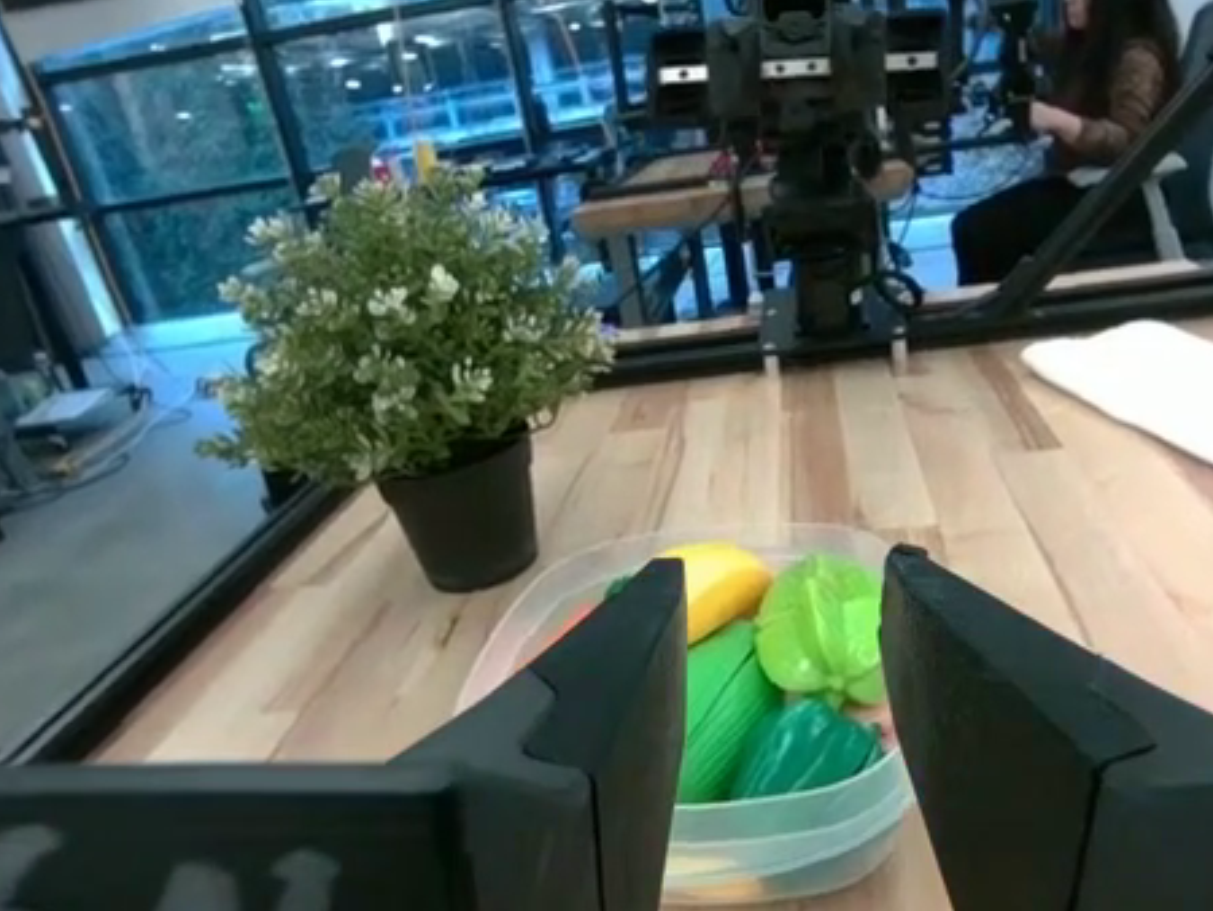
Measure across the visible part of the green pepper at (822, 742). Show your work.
Physical span ≈ 4.2 cm
Edge pixels: (745, 752), (878, 735)
Span in the image = sqrt((878 - 745)^2 + (752 - 735)^2) = 134 px
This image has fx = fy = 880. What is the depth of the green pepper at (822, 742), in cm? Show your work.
Distance = focal length * physical span / span in the image = 880 * 4.2 / 134 = 27.6 cm
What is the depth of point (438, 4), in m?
3.633
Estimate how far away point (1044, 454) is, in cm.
52.7
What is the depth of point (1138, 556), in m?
0.413
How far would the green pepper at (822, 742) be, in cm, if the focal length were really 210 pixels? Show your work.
Distance = focal length * physical span / span in the image = 210 * 4.2 / 134 = 6.6 cm
